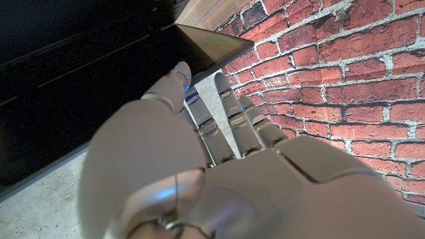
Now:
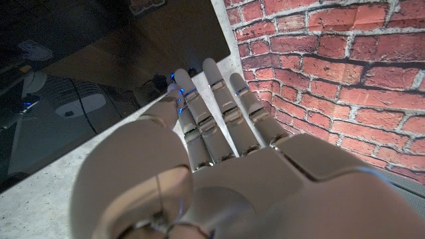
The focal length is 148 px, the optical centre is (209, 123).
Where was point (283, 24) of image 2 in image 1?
[271, 82]
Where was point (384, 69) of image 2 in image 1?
[357, 108]
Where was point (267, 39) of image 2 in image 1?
[261, 94]
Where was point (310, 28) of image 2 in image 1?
[292, 84]
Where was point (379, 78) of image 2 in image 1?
[356, 116]
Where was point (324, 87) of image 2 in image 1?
[316, 127]
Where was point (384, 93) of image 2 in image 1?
[365, 127]
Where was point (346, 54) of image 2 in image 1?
[325, 100]
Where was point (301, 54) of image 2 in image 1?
[290, 102]
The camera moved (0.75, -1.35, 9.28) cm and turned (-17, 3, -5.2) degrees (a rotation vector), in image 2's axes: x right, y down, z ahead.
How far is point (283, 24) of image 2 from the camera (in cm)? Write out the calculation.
Same point in image 1: (271, 82)
Lens distortion: small, but non-square pixels can throw off triangulation
Estimated depth ≈ 54.0 cm
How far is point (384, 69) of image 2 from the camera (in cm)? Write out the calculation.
Same point in image 1: (357, 108)
Lens distortion: small, but non-square pixels can throw off triangulation
Estimated depth ≈ 39.0 cm
